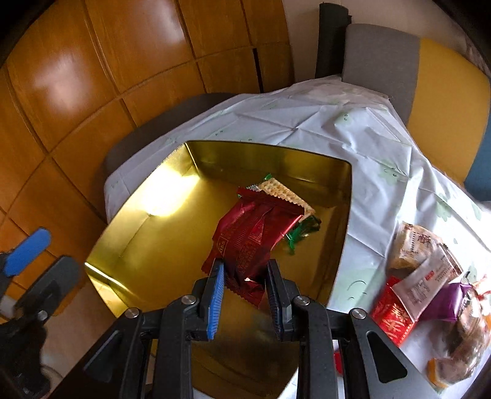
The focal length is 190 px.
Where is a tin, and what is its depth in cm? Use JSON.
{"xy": [153, 233], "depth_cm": 26.0}
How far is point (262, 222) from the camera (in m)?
0.111
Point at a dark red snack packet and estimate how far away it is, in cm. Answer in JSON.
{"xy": [252, 233], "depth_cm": 10.9}
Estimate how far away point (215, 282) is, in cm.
9.2
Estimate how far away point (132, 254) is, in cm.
24.4
